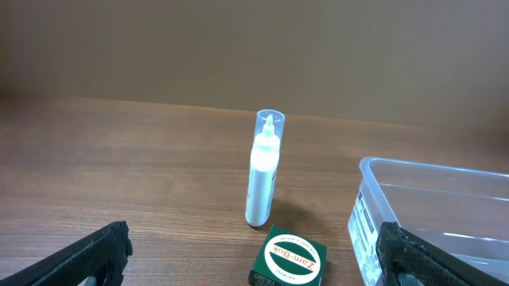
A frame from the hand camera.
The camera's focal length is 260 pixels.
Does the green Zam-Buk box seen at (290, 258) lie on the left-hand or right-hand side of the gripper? Right.
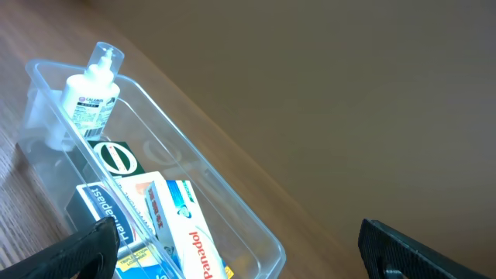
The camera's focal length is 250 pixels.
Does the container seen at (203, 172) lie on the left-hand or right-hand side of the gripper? Left.
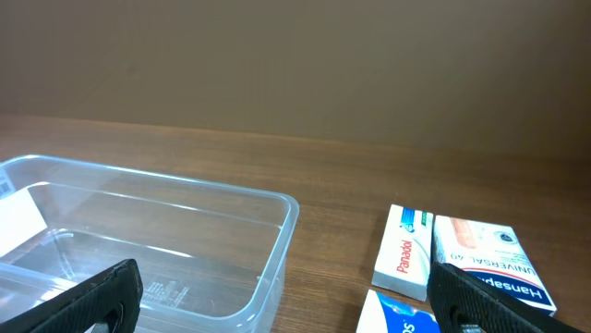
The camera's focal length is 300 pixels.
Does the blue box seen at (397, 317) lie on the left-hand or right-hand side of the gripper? Right.
